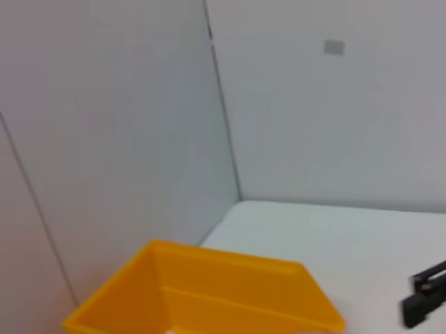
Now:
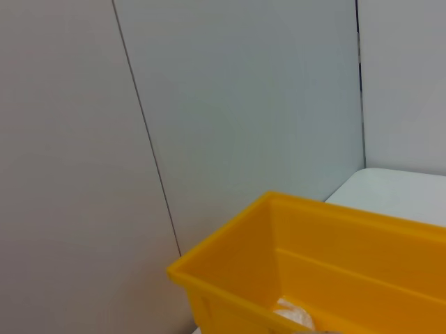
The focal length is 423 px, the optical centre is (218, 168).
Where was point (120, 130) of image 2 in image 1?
[12, 206]
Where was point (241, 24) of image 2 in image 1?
[118, 99]
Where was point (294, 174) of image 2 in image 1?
[178, 216]
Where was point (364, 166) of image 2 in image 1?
[240, 198]
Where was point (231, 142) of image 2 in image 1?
[117, 199]
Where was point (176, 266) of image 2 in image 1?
[71, 319]
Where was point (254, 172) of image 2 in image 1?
[141, 221]
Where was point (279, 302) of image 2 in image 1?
[166, 333]
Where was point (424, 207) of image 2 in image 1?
[284, 232]
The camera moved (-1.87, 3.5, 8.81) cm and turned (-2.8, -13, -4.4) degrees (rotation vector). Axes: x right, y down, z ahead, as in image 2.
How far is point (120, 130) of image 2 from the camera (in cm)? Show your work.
Match in image 1: (12, 206)
Lens distortion: small
With the camera's turn undone = (12, 206) rotated by (2.8, 13, 4.4) degrees = (120, 172)
Shift in y = 172 - 130 = 42 px
Pixels from centre = 172 - 168 = 4 px
Depth = (focal length * move down - pixels from centre * move ahead) / shift = (423 * 3.5 - 4 * 8.81) / 42 = (1480.5 - 35.24) / 42 = 1445.26 / 42 = 34.4 cm
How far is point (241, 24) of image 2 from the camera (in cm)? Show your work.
Match in image 1: (118, 99)
Lens distortion: small
With the camera's turn undone = (118, 99) rotated by (2.8, 13, 4.4) degrees = (221, 76)
Shift in y = 76 - 24 = 52 px
Pixels from centre = 76 - 168 = -92 px
Depth = (focal length * move down - pixels from centre * move ahead) / shift = (423 * 3.5 - (-92) * 8.81) / 52 = (1480.5 - (-810.52)) / 52 = 2291.02 / 52 = 44.1 cm
